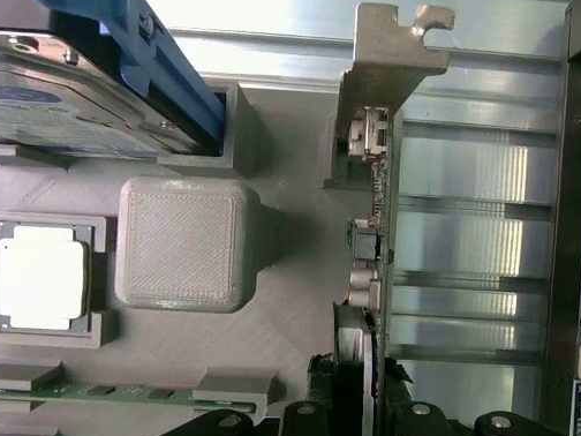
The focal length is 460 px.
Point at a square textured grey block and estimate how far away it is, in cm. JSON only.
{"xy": [187, 245], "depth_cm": 9.4}
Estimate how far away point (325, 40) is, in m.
0.241
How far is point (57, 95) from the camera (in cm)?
11.9
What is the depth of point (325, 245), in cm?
23.5
